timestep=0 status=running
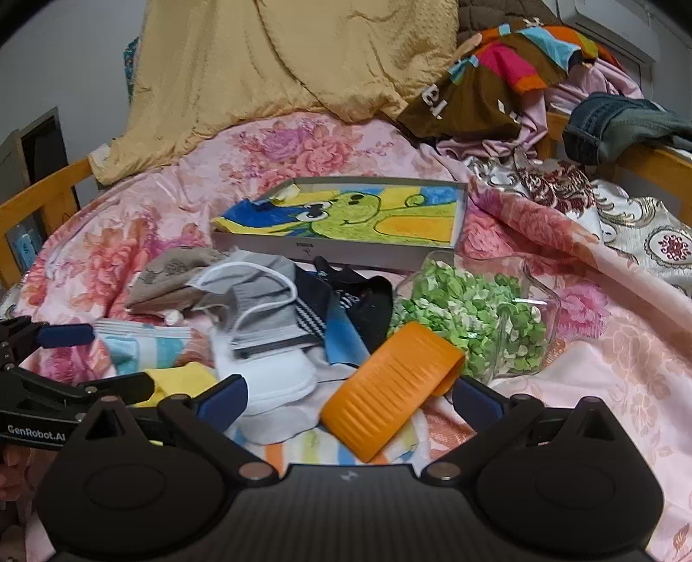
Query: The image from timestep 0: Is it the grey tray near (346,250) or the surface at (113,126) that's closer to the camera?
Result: the grey tray near (346,250)
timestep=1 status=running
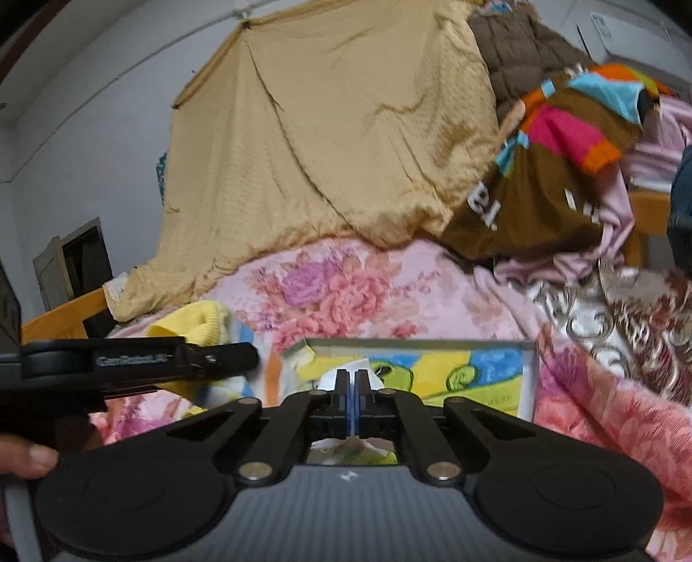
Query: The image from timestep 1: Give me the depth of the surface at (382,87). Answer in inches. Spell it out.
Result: thirty-five inches
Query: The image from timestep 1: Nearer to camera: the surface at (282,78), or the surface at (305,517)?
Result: the surface at (305,517)
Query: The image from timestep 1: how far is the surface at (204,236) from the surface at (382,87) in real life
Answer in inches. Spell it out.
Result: thirty inches
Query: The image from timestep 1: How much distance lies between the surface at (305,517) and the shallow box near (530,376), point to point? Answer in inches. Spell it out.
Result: thirteen inches
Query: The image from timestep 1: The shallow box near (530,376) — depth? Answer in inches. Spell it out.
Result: twelve inches
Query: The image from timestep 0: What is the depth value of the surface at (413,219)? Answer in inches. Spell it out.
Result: nineteen inches
